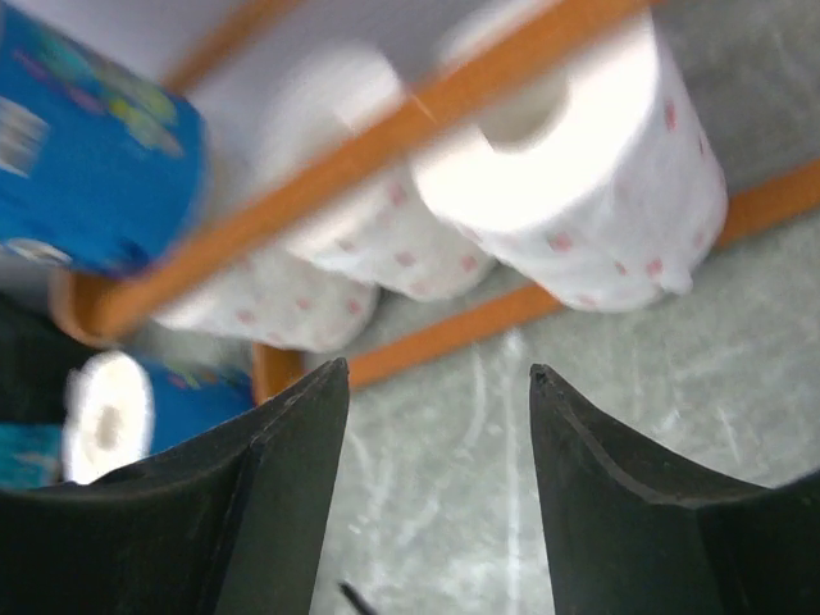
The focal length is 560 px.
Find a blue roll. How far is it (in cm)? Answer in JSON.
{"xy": [57, 165], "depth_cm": 23.8}
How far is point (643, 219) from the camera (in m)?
0.218
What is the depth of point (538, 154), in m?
0.210
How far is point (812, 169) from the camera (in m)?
0.259
